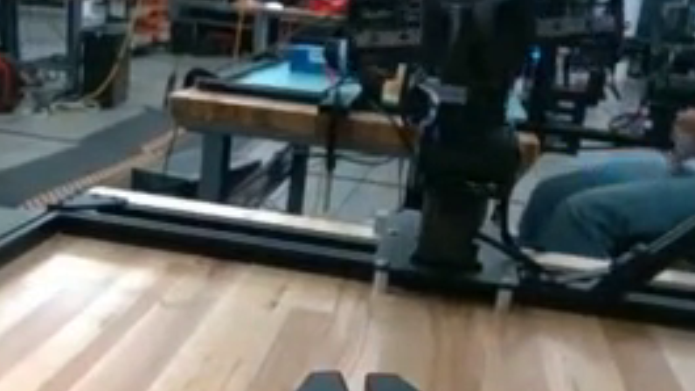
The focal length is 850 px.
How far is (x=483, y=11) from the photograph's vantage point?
618mm

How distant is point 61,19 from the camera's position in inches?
224.47

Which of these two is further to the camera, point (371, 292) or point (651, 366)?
point (371, 292)

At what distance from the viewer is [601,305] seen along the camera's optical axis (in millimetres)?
741

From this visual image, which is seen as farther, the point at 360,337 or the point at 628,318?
the point at 628,318

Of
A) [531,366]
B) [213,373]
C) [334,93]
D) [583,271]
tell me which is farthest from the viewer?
[334,93]

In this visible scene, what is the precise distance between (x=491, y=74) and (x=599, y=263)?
0.825 ft

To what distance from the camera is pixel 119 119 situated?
5.321 meters

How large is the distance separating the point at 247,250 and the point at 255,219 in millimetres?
99

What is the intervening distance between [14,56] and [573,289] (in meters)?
5.171

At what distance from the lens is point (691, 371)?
0.648 metres

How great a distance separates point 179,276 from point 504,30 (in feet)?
1.075

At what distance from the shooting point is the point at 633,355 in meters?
0.663

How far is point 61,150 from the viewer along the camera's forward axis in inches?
176.62

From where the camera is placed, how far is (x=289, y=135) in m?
1.748

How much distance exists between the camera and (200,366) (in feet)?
1.823

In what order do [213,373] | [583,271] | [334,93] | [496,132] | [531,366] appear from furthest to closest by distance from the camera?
[334,93] → [583,271] → [496,132] → [531,366] → [213,373]

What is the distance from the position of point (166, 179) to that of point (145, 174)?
0.328ft

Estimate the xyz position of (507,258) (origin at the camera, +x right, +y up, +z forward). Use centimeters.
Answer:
(14.3, -5.8, 77.3)

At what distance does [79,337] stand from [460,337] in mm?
285

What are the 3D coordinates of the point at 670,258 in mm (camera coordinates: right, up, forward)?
(269, -54, 723)

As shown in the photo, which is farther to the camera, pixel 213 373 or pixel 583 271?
pixel 583 271

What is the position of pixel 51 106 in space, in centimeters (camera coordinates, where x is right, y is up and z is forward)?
(-190.9, 56.9, 542.4)
